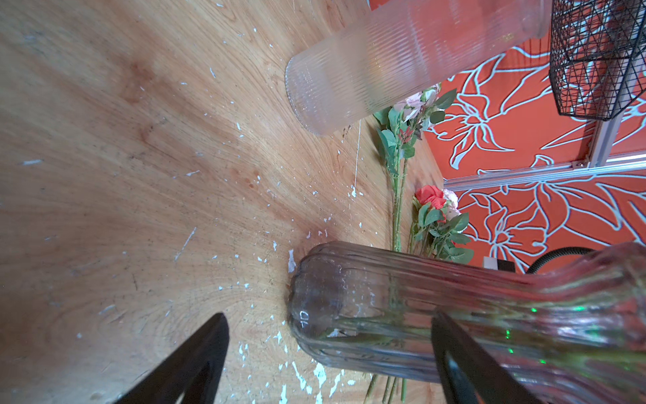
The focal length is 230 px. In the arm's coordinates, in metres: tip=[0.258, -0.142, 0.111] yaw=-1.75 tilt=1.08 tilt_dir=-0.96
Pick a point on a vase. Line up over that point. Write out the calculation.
Vase: pixel (559, 324)
Going straight down, the gripper lands at: (207, 296)
Gap right in the picture ≈ 0.082 m
Gap up in the picture ≈ -0.006 m
Picture right, in the arm's axes = (cos(yaw), sin(yaw)) = (cos(-1.75), sin(-1.75)) = (-0.178, -0.984)
Picture up, in the arm's axes = (-sin(yaw), cos(yaw)) = (0.984, -0.178)
Move = gap right × picture right + gap up × picture up = 0.082 × (-0.178, -0.984) + (-0.006) × (0.984, -0.178) = (-0.021, -0.080) m
New position = tip + move = (0.258, -0.142) + (-0.021, -0.080) = (0.237, -0.222) m
Distance to move = √((-0.021)² + (-0.080)²) = 0.083 m
Already lined up (within 0.02 m)? 0.083 ≥ 0.02, so no
